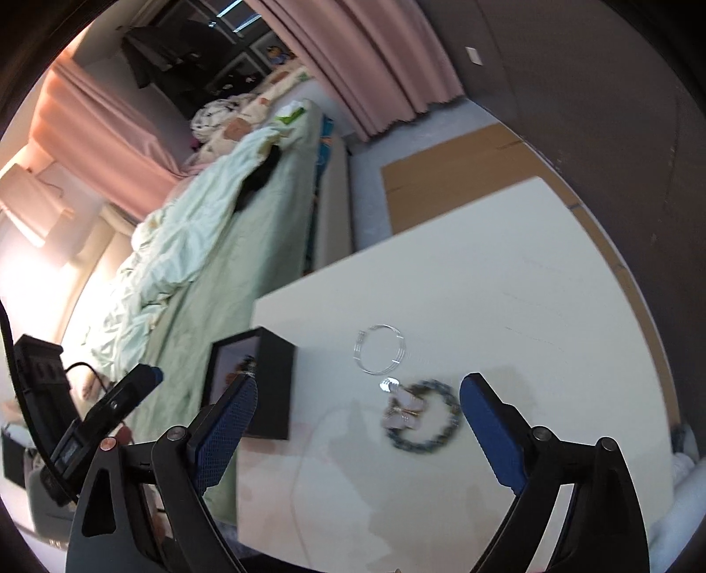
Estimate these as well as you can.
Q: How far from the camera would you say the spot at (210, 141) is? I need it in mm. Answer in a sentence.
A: It's 1423 millimetres away.
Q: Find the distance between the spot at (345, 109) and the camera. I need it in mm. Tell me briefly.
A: Maybe 1214 millimetres.
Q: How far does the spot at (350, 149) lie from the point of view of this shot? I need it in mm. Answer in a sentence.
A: The spot at (350, 149) sits about 1516 millimetres away.
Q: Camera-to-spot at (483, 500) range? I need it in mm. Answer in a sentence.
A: That's 142 millimetres.
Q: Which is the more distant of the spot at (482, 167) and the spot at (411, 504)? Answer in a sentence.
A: I'd go with the spot at (482, 167).
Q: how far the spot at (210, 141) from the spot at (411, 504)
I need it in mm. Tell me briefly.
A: 2071 millimetres
